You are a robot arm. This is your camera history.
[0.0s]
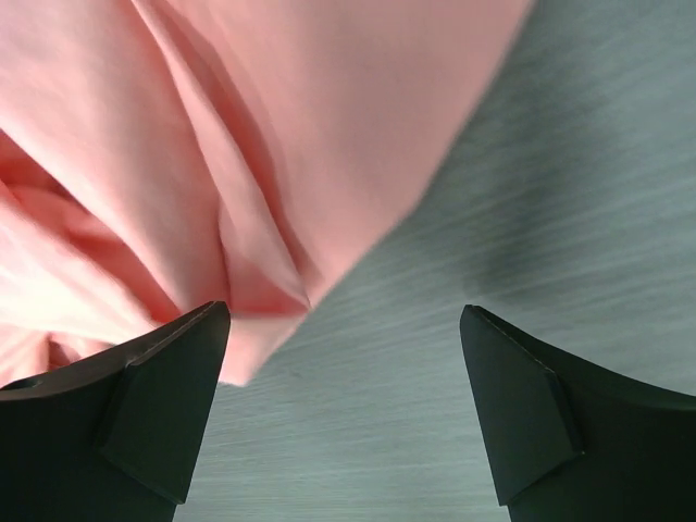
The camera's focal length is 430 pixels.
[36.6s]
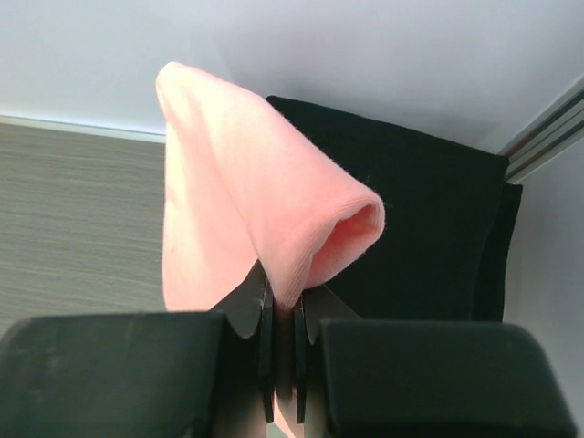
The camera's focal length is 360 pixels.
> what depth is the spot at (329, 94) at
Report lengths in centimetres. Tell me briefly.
About 37 cm.
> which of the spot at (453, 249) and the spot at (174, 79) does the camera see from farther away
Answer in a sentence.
The spot at (453, 249), it's more distant.
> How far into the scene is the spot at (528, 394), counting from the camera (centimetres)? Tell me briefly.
Around 3 cm.
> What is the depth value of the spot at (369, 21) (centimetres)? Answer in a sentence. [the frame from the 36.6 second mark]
It's about 27 cm away.
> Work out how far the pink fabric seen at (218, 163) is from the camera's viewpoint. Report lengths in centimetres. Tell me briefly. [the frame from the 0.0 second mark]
Around 15 cm.
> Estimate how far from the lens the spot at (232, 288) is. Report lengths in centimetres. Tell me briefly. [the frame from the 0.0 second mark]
Approximately 17 cm.
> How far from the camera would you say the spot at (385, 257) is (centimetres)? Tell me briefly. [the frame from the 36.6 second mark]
About 33 cm from the camera.
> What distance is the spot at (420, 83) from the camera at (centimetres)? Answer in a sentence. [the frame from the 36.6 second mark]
Its depth is about 33 cm.
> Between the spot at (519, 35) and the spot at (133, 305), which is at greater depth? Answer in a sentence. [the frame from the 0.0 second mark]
That's the spot at (133, 305).
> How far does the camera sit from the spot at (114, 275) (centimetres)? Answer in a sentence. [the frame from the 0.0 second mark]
The spot at (114, 275) sits about 16 cm away.
